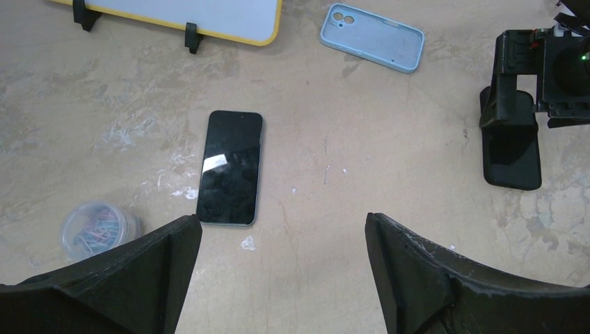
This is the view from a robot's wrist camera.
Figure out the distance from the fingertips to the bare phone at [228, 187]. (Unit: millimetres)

My estimate: 226mm.

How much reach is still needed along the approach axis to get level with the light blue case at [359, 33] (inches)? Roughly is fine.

I'd say 15in.

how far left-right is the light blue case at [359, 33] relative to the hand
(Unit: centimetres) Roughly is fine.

Approximately 10cm to the right.

